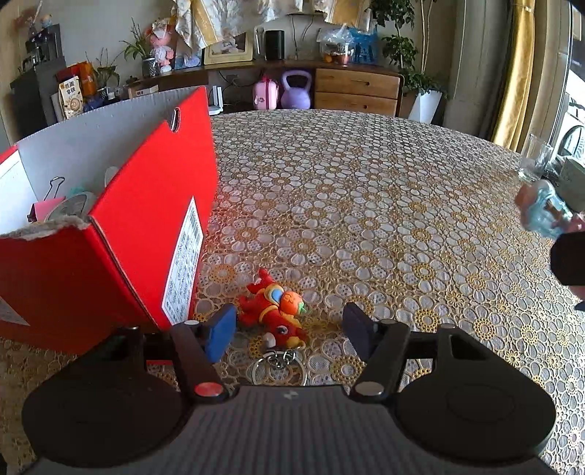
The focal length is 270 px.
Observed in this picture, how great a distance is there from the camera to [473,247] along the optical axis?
0.22 m

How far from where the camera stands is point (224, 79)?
5.270 feet

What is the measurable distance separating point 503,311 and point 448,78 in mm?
1876

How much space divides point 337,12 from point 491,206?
64.75 inches

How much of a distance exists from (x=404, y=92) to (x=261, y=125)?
1.36m

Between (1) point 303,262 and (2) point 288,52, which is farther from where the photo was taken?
(2) point 288,52

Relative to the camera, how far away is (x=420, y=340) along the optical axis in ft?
0.28

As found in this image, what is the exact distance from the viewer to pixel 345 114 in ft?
1.60

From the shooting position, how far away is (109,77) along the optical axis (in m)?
1.47

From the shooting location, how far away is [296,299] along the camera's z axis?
161 mm

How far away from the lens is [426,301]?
0.18 metres

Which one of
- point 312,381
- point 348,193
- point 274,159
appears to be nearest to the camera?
point 312,381

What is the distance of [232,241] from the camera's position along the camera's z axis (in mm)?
223

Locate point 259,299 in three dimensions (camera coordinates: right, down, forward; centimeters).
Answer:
(-1.8, 3.3, 16.0)

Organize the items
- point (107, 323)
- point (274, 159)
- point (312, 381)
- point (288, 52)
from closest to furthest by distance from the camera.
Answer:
1. point (107, 323)
2. point (312, 381)
3. point (274, 159)
4. point (288, 52)

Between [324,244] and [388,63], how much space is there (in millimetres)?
1815

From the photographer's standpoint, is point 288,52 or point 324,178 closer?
point 324,178

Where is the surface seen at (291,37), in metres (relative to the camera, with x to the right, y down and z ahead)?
(0.013, -1.359, 1.430)

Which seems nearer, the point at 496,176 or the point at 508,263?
the point at 508,263

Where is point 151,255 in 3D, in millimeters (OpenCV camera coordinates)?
(-63, 5, 113)

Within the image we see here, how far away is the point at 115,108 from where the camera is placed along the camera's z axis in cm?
21.9

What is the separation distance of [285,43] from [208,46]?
505 millimetres

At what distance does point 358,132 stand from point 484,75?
150.5 cm
